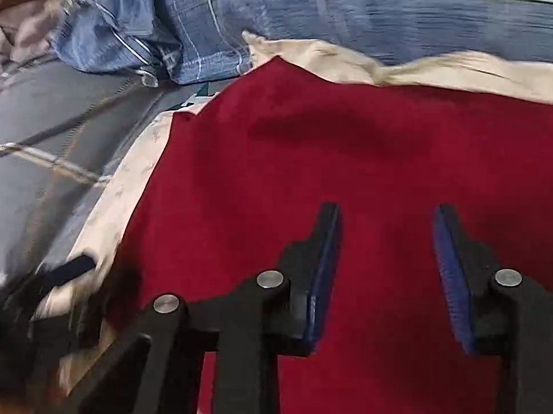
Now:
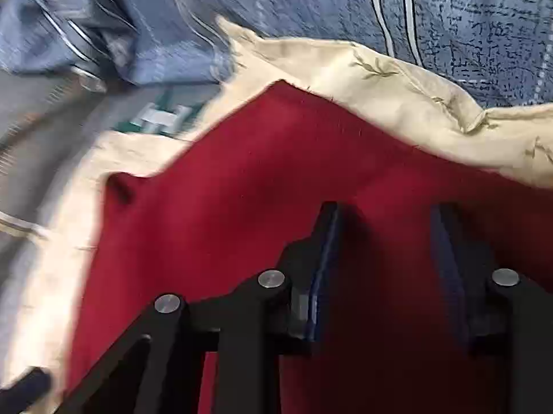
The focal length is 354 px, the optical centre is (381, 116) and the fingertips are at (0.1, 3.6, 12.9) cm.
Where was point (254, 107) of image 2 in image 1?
[259, 73]
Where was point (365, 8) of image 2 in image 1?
[320, 20]
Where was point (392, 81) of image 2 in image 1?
[335, 58]
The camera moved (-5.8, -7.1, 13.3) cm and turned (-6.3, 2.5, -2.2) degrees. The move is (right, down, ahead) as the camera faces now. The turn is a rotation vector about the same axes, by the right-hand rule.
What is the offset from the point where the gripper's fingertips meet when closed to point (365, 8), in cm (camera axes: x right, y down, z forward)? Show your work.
Match in image 1: (320, 20)
Lens distortion: too large to triangulate
Depth by eye ~ 16.9 cm
Right of the camera ~ -0.8 cm
Down from the camera ~ -5.4 cm
Offset = (right, down, depth) - fingertips = (-0.8, -5.4, 16.9) - (0.1, 3.6, 12.9) = (-0.9, -9.0, 4.0) cm
Between the fingers? no
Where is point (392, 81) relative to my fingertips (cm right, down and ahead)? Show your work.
Match in image 1: (335, 58)
Lens distortion: small
Corrected for the turn = (335, 58) rotated by (6.3, -2.5, 2.2) degrees = (321, 15)
Parallax in x = 321 - 392 = -71 px
Pixels from centre = 321 - 381 = -60 px
Depth = (focal length * move right - pixels from centre * move ahead) / parallax = (354 * (-5.8) - (-60) * 13.3) / (-71) = (-2053.2 - (-798)) / (-71) = -1255.2 / (-71) = 17.7 cm
Right of the camera = (x - centre x) * depth / focal length = (392 - 381) * 17.7 / 354 = 0.5 cm
Down from the camera = (y - centre y) * depth / focal length = (81 - 116) * 17.7 / 354 = -1.8 cm
Offset = (right, down, depth) - fingertips = (0.5, -1.8, 17.7) - (0.1, 3.6, 12.9) = (0.4, -5.4, 4.8) cm
Between the fingers? no
